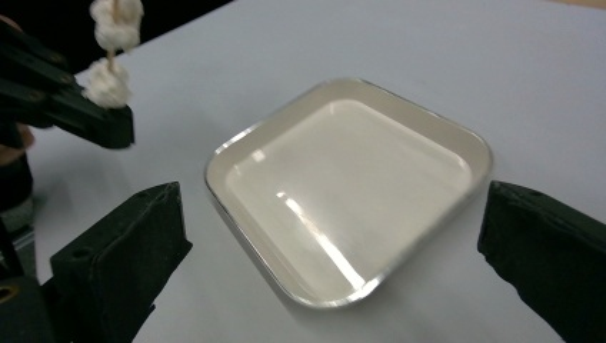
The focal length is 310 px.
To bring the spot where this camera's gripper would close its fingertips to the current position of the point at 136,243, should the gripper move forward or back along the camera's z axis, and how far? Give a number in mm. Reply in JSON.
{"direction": "back", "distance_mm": 45}

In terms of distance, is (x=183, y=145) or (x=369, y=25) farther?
(x=369, y=25)

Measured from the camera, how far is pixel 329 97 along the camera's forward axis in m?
0.270

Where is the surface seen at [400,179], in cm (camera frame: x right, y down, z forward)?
(6.4, 0.5, 20.3)

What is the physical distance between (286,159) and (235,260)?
0.278 feet

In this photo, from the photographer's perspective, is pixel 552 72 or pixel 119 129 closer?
pixel 119 129

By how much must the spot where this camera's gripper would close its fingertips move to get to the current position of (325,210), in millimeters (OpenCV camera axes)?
(6, 19, 87)

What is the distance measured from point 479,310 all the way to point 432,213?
0.055 meters

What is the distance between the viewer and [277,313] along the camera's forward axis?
16.6 cm

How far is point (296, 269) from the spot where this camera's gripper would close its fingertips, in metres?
0.083

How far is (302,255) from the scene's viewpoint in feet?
0.599

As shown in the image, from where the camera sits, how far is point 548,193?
0.178 metres

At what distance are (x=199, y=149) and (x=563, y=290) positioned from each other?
0.258 meters

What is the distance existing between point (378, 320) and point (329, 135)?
0.140 m

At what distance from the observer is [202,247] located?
0.204 metres

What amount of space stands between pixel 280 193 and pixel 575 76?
9.38 inches

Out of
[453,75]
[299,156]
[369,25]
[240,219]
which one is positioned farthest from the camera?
[369,25]

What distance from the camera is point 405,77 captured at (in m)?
0.278

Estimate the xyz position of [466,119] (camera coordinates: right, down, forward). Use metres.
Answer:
(0.121, -0.038, 0.228)

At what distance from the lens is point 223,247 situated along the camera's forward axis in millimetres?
201

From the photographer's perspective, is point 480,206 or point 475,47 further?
point 475,47

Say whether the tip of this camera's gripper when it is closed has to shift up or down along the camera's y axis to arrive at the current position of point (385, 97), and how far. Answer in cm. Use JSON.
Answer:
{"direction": "up", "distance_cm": 6.3}

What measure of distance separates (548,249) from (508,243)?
11 millimetres

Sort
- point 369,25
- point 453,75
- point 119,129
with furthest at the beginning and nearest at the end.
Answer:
point 369,25, point 453,75, point 119,129

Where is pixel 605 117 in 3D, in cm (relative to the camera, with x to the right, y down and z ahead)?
(19.9, -3.5, 20.3)

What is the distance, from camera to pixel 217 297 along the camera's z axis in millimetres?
178

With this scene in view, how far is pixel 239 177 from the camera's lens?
0.237 m
